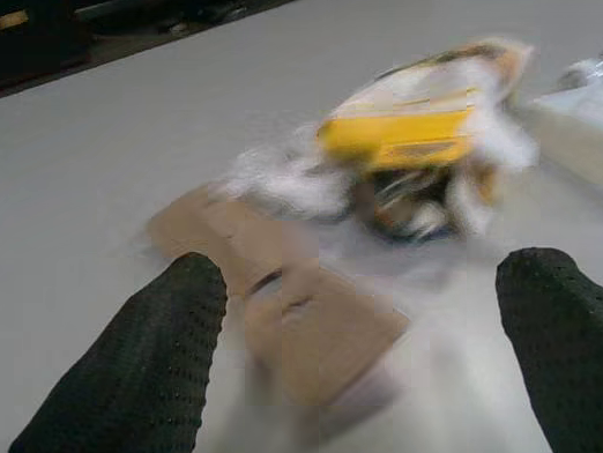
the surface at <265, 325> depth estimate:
20 centimeters
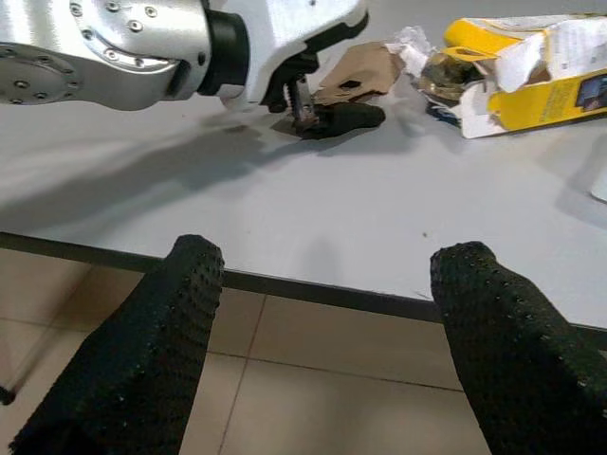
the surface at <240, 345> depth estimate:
90 centimeters
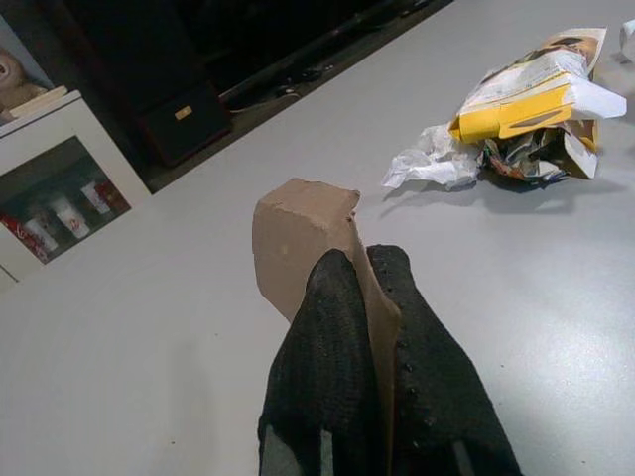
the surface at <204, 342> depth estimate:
29 centimeters
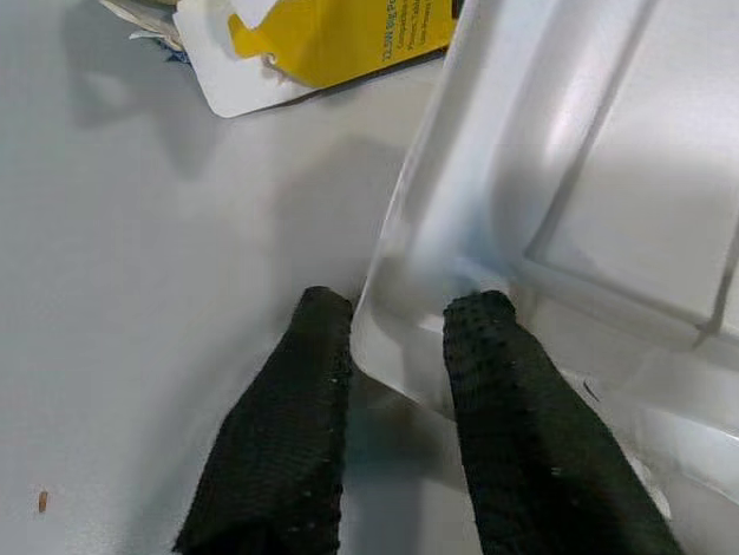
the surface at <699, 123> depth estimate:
10 centimeters
